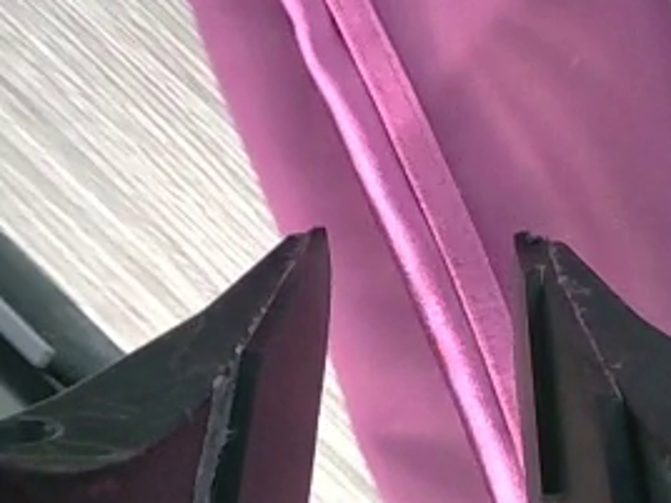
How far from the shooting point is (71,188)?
249mm

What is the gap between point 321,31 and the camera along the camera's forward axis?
7.32 inches

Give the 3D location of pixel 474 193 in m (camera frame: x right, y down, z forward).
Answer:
(0.027, -0.011, 0.189)

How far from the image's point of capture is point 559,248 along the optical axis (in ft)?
0.447

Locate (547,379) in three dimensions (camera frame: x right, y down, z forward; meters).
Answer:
(0.026, 0.016, 0.121)

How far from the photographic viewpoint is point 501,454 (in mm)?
207

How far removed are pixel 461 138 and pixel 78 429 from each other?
4.75 inches

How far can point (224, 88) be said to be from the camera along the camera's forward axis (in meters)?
0.203

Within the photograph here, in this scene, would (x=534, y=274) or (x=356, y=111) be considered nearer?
(x=534, y=274)

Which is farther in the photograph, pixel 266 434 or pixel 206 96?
pixel 206 96

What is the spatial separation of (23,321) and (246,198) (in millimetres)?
100

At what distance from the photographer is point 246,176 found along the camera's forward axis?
0.225 meters

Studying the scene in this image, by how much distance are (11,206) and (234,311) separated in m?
0.164

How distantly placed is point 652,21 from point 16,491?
0.147 m

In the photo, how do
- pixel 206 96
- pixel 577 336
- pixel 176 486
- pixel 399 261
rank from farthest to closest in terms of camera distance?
pixel 206 96 → pixel 399 261 → pixel 577 336 → pixel 176 486

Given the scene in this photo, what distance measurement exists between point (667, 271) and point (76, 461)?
140mm

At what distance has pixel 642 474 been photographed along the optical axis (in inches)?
2.74

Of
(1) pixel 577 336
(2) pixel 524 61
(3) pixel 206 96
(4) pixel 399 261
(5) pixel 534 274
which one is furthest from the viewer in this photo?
(3) pixel 206 96

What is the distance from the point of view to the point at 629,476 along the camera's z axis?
0.073m

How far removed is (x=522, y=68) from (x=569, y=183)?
23 mm

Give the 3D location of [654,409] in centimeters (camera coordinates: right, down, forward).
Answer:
(2.7, 1.3, 8.1)

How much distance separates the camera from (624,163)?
17.4 cm

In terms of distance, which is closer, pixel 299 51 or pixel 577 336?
pixel 577 336
